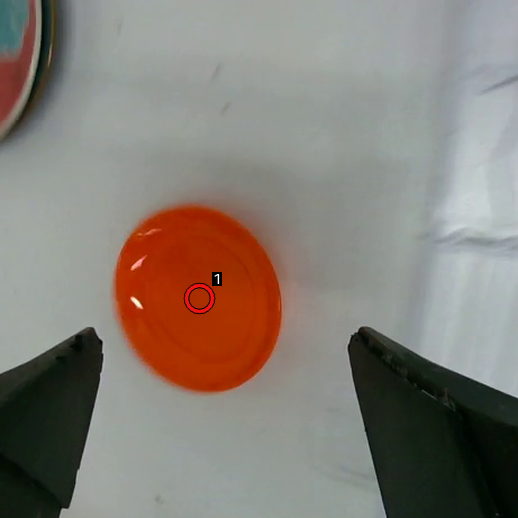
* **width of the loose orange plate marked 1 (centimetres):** 14.0
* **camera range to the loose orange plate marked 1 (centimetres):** 36.0
